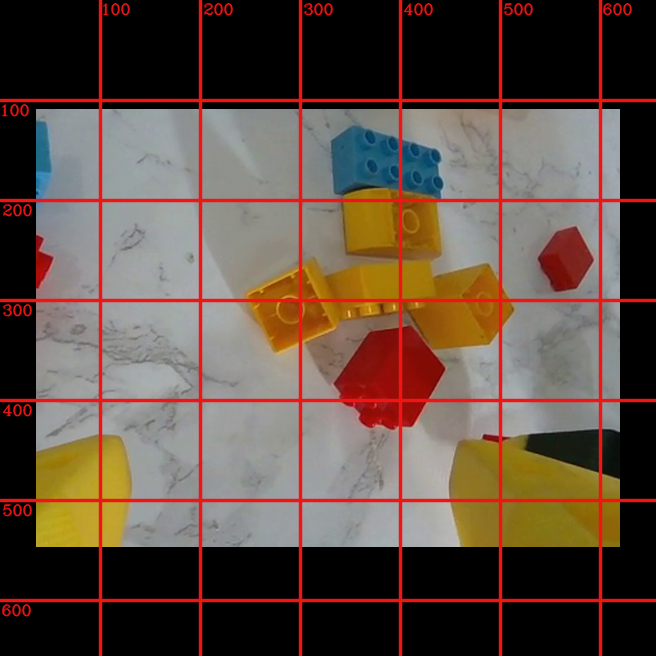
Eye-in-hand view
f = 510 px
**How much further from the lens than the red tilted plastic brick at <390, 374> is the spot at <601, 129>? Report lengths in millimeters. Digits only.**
221

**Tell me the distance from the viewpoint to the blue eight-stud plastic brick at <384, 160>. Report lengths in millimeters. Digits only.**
273

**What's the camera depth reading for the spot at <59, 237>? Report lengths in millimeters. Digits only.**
191

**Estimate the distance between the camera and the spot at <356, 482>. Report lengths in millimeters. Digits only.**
263

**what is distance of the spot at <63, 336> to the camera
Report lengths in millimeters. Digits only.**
189

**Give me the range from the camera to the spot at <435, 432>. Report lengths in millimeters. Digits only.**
300

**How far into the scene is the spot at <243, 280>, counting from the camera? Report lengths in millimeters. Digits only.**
237

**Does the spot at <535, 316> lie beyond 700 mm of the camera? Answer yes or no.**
No

